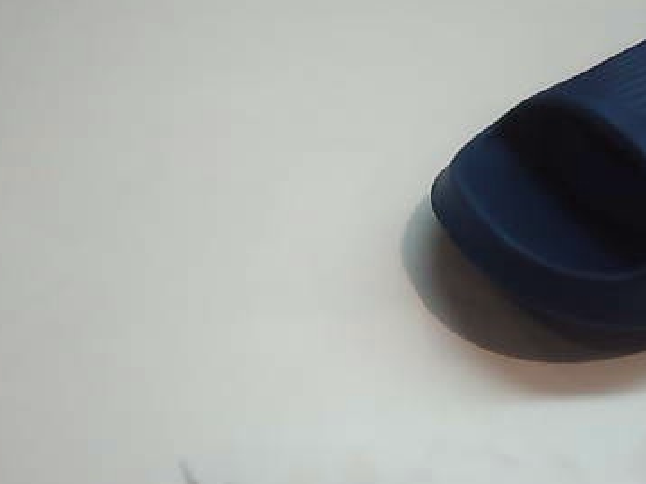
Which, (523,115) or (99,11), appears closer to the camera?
(523,115)

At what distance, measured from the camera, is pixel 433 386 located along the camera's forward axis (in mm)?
256

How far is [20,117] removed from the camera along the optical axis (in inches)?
14.52

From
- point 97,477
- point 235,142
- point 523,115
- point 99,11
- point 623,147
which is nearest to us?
point 97,477

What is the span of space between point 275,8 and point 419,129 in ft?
0.465

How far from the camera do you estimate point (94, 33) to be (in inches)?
16.95

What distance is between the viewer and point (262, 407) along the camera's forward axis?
24.9 cm

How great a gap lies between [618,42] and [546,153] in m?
0.162

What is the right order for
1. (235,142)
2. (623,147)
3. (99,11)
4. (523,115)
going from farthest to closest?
(99,11) > (235,142) > (523,115) > (623,147)

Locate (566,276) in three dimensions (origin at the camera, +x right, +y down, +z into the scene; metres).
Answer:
(0.075, 0.011, 0.249)

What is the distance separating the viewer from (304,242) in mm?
307

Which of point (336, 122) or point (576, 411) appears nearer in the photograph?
point (576, 411)

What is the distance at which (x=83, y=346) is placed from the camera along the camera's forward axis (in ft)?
0.876

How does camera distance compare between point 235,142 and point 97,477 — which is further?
point 235,142

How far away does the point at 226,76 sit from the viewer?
1.307 feet

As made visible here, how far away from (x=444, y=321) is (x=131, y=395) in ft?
0.343

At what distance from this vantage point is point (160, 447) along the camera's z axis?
23.8 centimetres

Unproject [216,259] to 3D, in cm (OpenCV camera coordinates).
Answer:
(-3.9, 0.6, 29.9)

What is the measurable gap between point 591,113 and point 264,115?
0.153 metres

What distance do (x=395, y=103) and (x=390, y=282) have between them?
0.122 meters

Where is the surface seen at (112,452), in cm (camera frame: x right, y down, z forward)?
(-6.0, 6.0, 23.7)

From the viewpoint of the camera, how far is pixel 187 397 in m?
0.252

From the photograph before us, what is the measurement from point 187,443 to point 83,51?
0.249m
